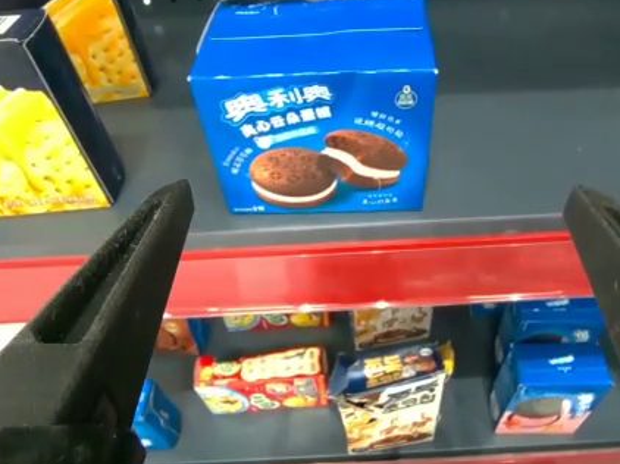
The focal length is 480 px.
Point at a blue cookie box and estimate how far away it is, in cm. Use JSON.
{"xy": [326, 60], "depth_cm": 22.3}
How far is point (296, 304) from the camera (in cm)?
28.2
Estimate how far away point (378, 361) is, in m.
0.504
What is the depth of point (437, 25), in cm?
41.1
